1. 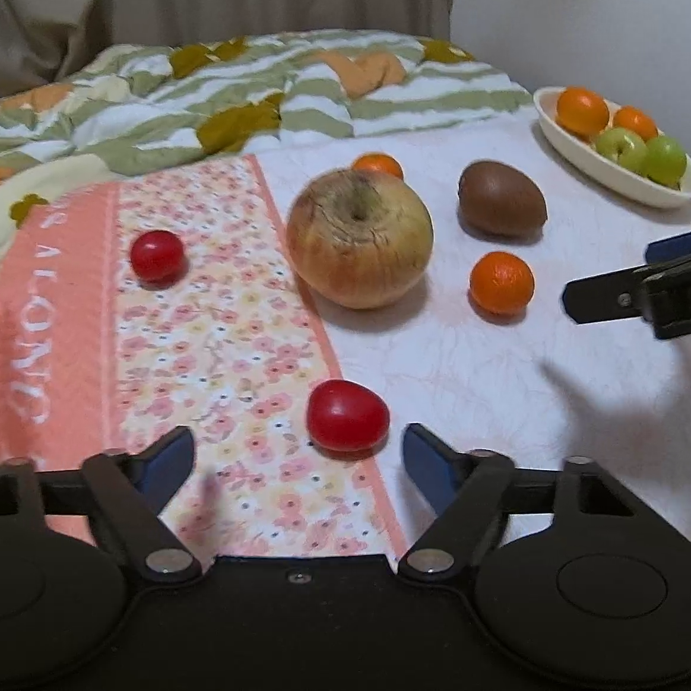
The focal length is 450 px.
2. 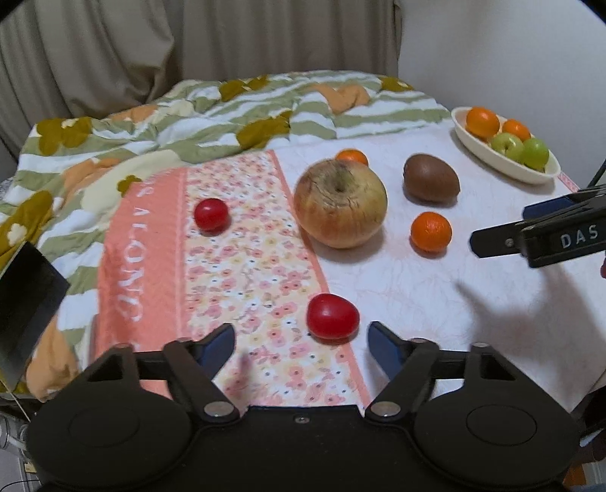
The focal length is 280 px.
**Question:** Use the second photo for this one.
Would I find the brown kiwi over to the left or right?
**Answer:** right

